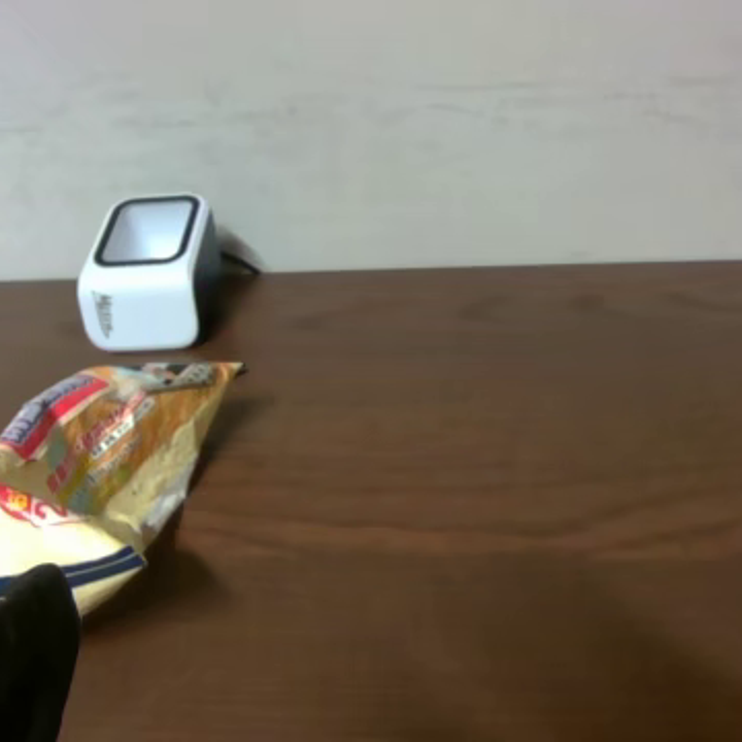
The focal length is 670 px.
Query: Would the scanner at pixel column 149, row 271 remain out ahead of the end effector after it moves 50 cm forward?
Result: No.
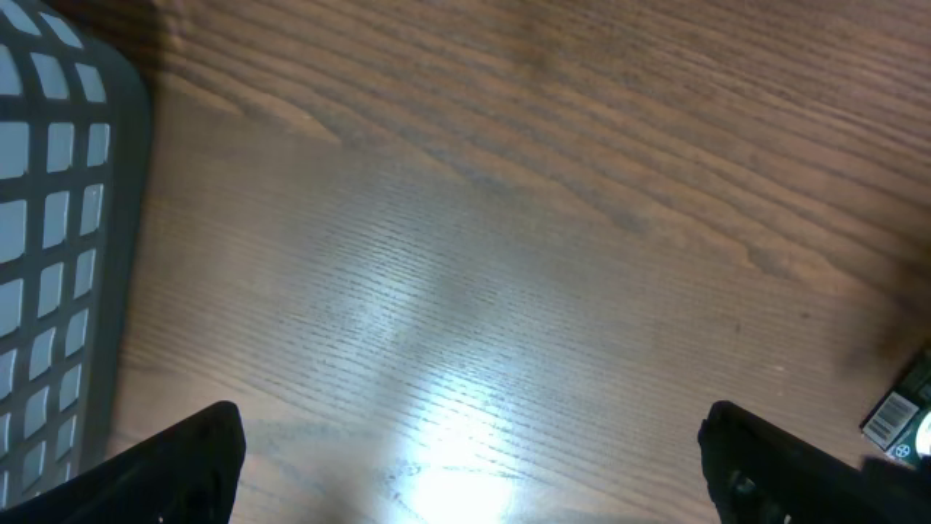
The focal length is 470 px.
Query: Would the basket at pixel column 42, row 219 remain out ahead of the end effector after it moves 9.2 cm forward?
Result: Yes.
